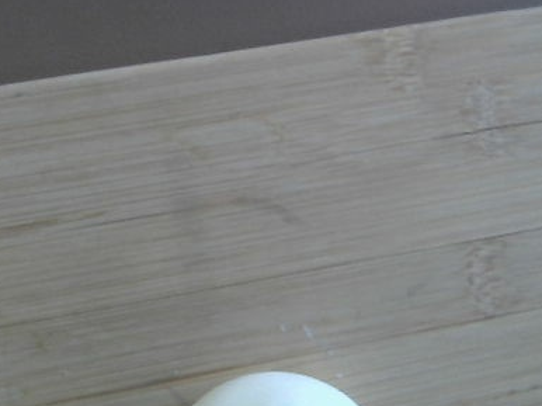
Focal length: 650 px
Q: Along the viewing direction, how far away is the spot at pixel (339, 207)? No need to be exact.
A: Around 7 inches
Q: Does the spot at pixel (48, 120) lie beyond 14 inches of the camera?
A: No
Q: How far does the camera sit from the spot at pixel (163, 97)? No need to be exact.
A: Around 7 inches
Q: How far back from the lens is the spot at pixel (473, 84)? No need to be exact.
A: Around 8 inches
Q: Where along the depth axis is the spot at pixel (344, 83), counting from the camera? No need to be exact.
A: Around 7 inches
